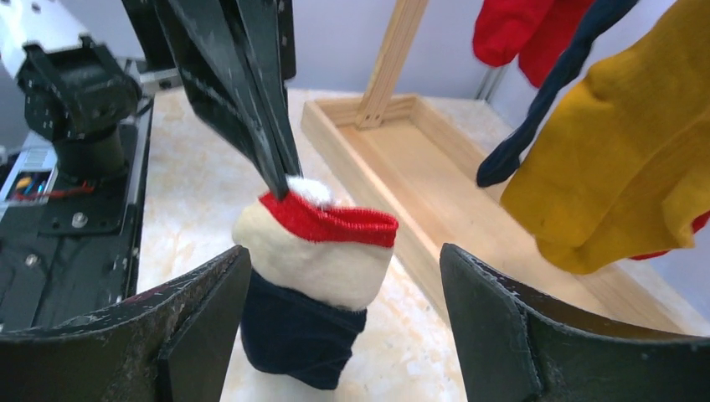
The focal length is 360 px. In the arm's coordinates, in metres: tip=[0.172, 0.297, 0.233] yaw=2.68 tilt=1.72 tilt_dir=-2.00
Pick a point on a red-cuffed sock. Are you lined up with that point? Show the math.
Red-cuffed sock: at (314, 276)
Spot straight below the gripper: (335, 279)
Gap right in the image ≈ -0.008 m
Gap up in the image ≈ 0.001 m
Image right, in the arm's axes = (cos(yaw), sin(yaw)) = (cos(2.68), sin(2.68)) = (-0.895, 0.445)
Image up, in the arm's axes = (-sin(yaw), cos(yaw)) = (-0.445, -0.895)
Move = gap right * image right + gap up * image up = -0.008 * (-0.895, 0.445) + 0.001 * (-0.445, -0.895) = (0.007, -0.004) m
New position = tip + move = (0.172, 0.297) + (0.007, -0.004) = (0.179, 0.293) m
Distance to move = sqrt(0.007^2 + (-0.004)^2) = 0.008 m
Lined up (within 0.02 m)? 0.008 < 0.02, so yes
